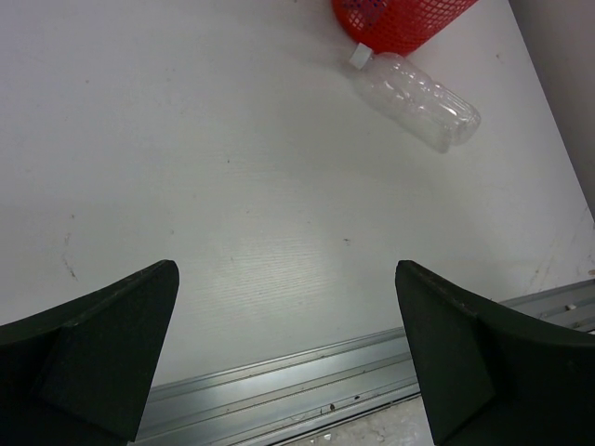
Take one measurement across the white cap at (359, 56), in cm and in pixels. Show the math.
Actual size ≈ 3.0 cm
Endpoints: (353, 66), (366, 47)
Size in the image = √((366 - 353)² + (66 - 47)²) = 23 px
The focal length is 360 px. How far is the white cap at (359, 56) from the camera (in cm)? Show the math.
Distance from the camera = focal length · actual size / size in the image = 360 · 3.0 / 23 = 47.0 cm
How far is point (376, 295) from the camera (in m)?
0.441
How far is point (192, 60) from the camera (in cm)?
43.2
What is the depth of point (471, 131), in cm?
54.1
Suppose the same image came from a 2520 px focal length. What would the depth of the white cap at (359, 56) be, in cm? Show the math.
Distance from the camera = focal length · actual size / size in the image = 2520 · 3.0 / 23 = 328.7 cm
